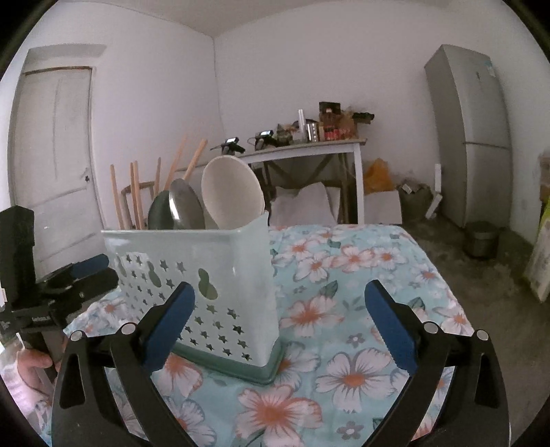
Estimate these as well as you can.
### Camera distance of the spot at (326, 184)? In meters, please. Answer in JSON.
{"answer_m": 1.83}

### Camera distance of the spot at (312, 61)? In meters, please. Answer in JSON.
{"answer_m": 1.78}

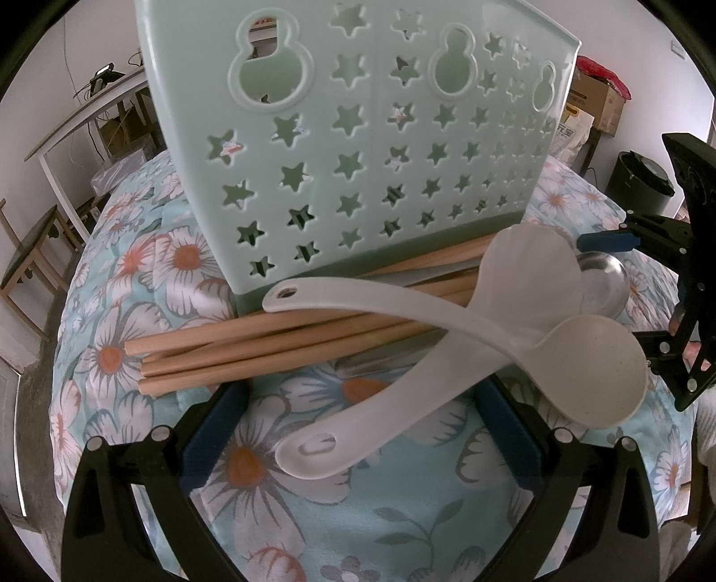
### Camera distance of the spot at (288, 276)? In meters, please. Answer in JSON.
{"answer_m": 0.10}

### Camera distance of the spot at (498, 106)? In meters, please. Answer in JSON.
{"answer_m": 0.08}

